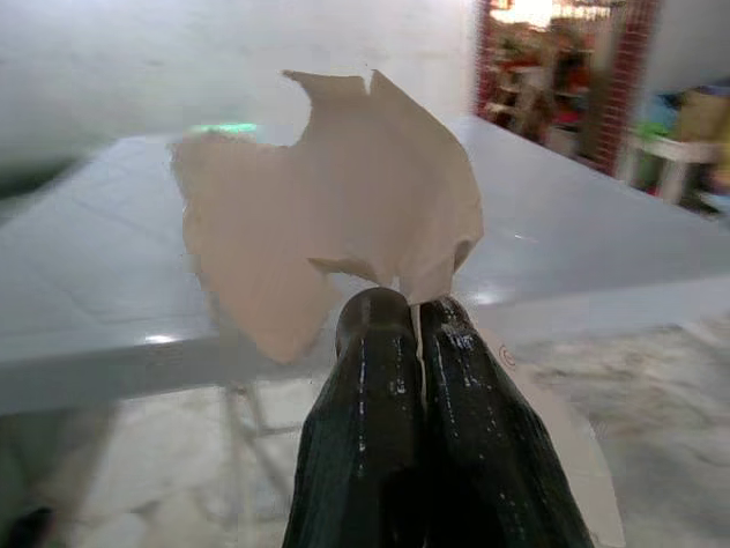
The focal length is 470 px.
* **the point at (617, 531) camera distance:** 4.3 in
* **camera depth of the point at (289, 194):** 4.9 in
* **depth reading for the point at (151, 523):** 37.6 in
